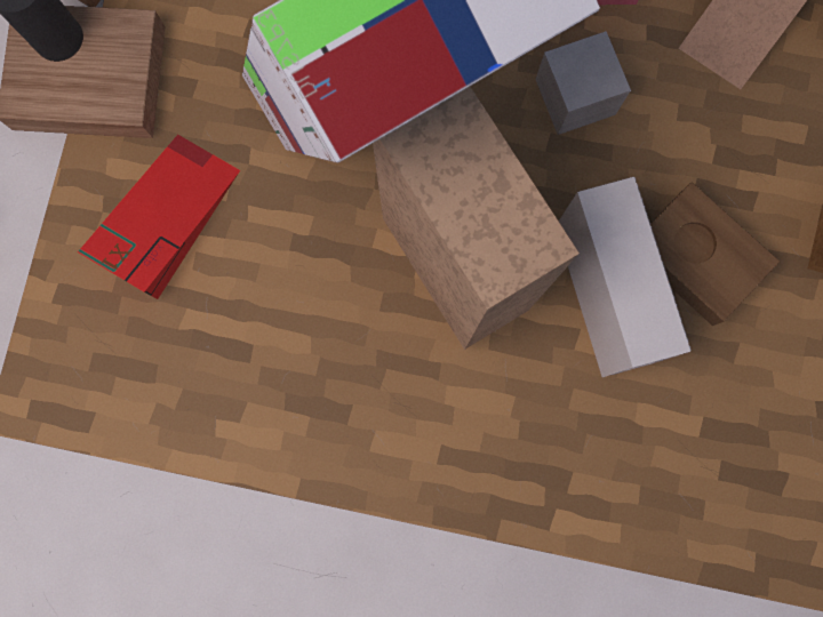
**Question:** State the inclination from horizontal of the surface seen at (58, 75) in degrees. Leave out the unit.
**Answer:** 0

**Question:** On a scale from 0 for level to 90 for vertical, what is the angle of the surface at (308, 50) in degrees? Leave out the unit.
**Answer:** 23

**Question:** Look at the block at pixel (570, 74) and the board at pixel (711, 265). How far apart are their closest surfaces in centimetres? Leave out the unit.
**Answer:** 5.6

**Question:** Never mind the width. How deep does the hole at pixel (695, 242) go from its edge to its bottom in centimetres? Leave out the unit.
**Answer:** 0.4

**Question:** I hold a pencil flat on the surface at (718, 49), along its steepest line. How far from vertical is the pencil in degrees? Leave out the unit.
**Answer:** 67

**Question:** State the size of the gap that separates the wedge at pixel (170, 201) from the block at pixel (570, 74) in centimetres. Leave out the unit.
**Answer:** 17.1

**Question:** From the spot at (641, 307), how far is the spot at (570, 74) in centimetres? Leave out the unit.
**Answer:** 13.3

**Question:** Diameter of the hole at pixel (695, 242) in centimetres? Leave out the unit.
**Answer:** 2.2

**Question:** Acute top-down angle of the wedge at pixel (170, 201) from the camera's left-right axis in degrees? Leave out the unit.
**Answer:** 59

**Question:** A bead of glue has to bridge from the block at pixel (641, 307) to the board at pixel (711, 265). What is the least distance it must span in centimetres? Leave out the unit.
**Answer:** 0.6

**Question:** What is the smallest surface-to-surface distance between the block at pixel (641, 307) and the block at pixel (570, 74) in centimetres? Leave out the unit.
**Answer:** 4.9

